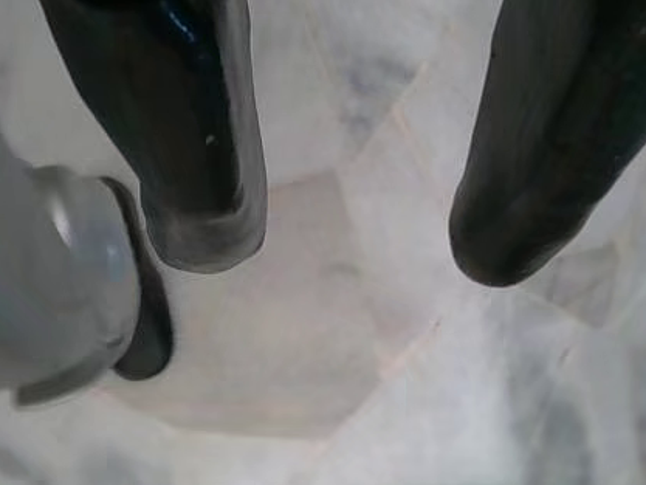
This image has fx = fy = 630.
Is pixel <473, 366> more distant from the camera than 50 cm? Yes.
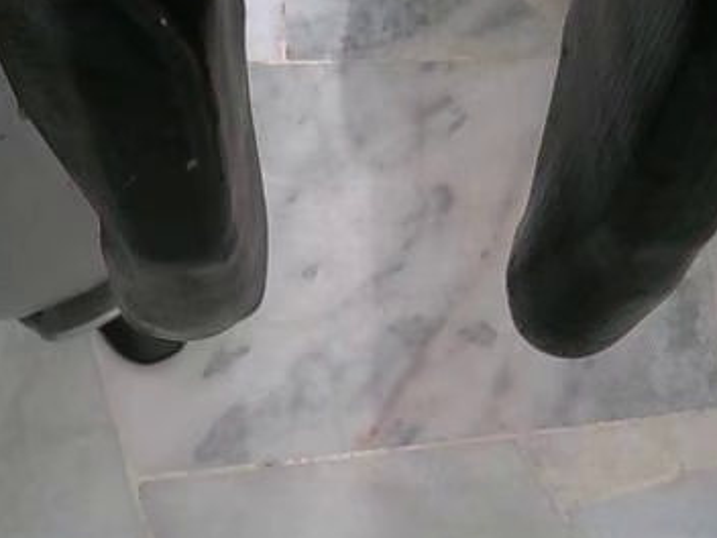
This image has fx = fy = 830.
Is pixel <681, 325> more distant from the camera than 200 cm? No.
